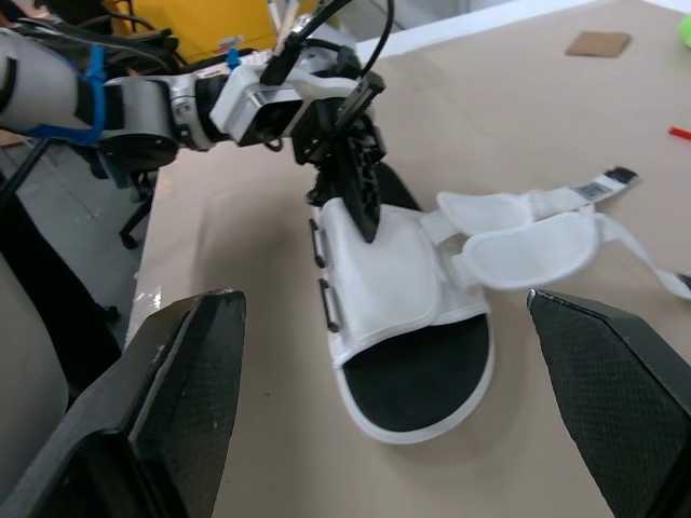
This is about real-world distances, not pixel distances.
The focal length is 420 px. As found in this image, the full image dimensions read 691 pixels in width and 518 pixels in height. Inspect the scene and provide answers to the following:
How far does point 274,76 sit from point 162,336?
0.24 m

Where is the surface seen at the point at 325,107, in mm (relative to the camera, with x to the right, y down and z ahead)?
(-13, -105, 290)

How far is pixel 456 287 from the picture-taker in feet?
0.89

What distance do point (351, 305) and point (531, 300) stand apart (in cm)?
15.9

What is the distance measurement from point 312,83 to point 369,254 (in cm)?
12.5

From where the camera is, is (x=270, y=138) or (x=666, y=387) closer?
(x=666, y=387)

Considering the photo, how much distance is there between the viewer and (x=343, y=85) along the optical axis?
30.4 cm

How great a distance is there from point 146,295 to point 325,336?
0.19 meters

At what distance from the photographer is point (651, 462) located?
0.06m

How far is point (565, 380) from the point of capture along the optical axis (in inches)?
3.45

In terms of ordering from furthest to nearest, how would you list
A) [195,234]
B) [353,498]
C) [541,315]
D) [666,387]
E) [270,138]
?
[195,234], [270,138], [353,498], [541,315], [666,387]

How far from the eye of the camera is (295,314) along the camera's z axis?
1.081ft

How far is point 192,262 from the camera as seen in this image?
407 mm

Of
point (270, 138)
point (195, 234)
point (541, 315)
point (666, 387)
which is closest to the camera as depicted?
point (666, 387)

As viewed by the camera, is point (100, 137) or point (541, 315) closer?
point (541, 315)

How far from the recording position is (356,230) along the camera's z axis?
0.28 meters

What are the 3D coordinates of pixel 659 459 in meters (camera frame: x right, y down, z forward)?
(0.046, 0.029, 0.061)

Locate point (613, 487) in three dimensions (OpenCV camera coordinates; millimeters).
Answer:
(46, 39, 71)

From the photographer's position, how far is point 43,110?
1.000ft

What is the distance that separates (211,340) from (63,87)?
1.082 feet

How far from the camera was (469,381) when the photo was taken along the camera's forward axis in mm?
236

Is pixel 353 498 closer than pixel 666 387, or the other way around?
pixel 666 387

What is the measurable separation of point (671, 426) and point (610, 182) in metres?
0.37
